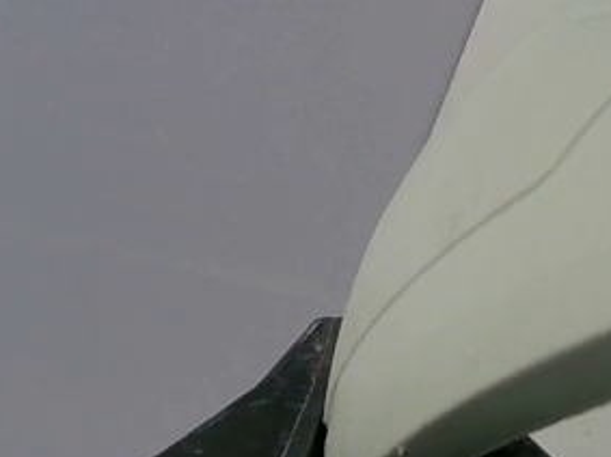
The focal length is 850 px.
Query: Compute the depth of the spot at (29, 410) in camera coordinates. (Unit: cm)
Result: 61.7
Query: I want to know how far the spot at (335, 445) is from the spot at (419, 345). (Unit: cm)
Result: 2.0
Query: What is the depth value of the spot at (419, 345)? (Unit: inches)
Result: 3.2
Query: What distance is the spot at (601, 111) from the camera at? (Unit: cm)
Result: 7.4
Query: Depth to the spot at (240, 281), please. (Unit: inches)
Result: 25.1
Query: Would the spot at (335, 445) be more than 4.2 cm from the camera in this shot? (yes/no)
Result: yes
